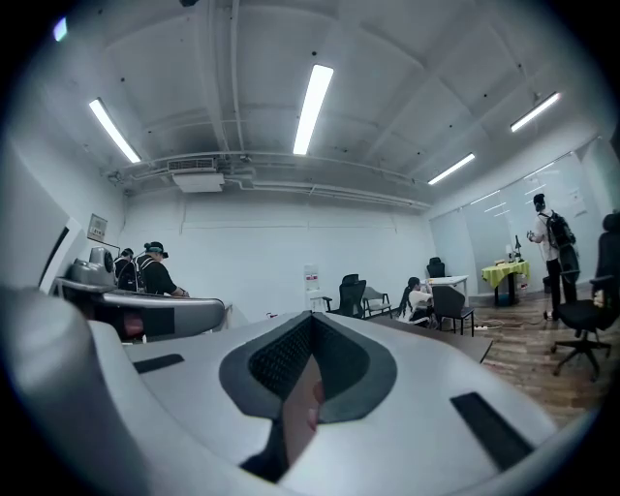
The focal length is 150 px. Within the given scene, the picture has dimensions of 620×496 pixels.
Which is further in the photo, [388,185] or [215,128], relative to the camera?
[388,185]

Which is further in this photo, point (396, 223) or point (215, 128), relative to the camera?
point (396, 223)

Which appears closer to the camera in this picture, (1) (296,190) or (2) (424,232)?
(1) (296,190)

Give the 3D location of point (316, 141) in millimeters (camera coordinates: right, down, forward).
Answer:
(104, -2445, 3090)

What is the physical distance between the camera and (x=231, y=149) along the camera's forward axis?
2759 millimetres

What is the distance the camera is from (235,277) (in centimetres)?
281.0

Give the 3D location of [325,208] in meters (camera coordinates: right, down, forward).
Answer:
(0.364, -0.922, 3.730)

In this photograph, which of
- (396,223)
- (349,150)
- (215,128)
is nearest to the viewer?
(215,128)

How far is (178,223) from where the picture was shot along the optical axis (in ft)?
9.025

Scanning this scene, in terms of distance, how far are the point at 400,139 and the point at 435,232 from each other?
3160 mm

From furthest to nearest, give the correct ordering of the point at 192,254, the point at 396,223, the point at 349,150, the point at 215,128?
the point at 396,223 > the point at 349,150 > the point at 192,254 > the point at 215,128

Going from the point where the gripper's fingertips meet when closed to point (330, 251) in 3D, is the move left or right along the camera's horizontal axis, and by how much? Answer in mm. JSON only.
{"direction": "right", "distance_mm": 456}

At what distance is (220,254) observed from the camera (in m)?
2.845

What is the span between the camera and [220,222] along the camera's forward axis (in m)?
3.007

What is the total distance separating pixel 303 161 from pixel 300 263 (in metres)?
2.422

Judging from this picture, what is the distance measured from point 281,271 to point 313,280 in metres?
0.706

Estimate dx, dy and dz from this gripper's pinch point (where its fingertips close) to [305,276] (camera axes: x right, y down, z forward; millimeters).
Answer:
(-124, 620, 2897)

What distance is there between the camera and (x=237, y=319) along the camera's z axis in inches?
102.61

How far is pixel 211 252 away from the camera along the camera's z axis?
9.208ft

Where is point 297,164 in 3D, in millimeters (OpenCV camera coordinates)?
(-326, -1860, 3153)

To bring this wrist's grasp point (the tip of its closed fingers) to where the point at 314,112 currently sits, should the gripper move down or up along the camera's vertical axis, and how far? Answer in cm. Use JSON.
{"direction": "up", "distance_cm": 171.1}

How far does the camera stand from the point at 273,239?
3202mm

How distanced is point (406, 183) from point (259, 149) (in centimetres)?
436.8

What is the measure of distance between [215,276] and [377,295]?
137.93 inches

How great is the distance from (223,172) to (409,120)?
419.3 centimetres

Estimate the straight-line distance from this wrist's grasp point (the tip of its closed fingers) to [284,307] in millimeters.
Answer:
3117

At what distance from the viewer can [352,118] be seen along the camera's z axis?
8.077 ft
